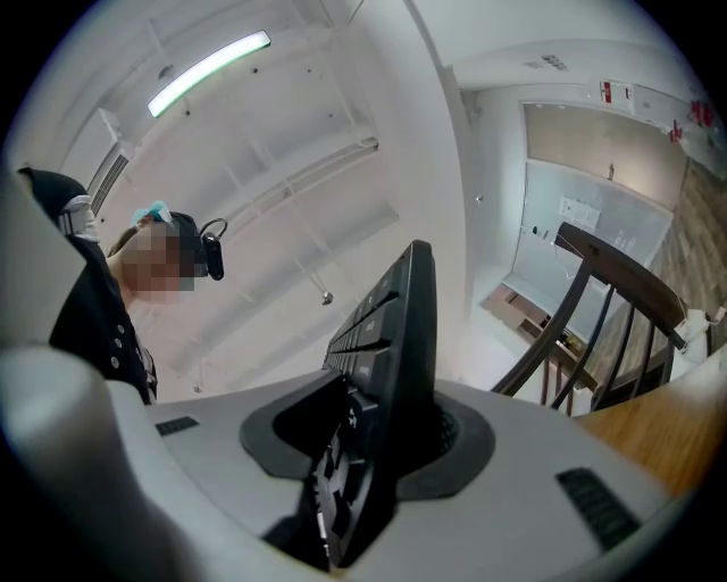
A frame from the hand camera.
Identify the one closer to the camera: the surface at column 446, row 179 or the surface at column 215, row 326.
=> the surface at column 446, row 179
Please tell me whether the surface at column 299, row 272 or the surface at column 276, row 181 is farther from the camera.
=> the surface at column 299, row 272
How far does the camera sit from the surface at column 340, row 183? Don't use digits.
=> two hundred twenty-nine centimetres
